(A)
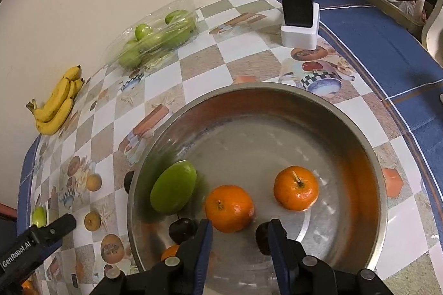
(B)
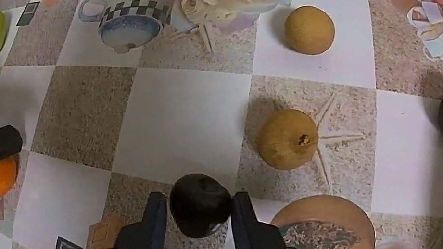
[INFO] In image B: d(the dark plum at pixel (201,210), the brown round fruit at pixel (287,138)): 4.5 centimetres
